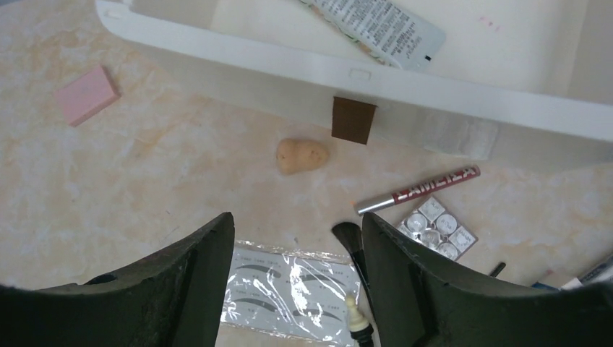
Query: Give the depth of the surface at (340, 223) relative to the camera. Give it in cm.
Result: 33.7
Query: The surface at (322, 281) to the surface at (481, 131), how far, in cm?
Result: 24.3
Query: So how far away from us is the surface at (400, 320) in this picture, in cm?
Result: 9.4
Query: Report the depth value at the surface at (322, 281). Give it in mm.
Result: 335
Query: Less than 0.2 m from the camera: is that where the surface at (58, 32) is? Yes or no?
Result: No
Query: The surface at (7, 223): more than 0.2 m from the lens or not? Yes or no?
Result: Yes
